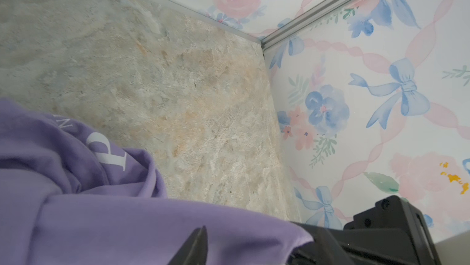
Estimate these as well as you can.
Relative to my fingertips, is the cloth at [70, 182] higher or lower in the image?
The cloth at [70, 182] is higher in the image.
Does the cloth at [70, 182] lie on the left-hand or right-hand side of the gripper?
Left for the cloth at [70, 182].
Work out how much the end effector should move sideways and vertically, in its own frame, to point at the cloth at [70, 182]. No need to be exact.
It's 19 centimeters to the left and 5 centimeters down.
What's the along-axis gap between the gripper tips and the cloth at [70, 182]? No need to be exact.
I'd say 10 centimeters.
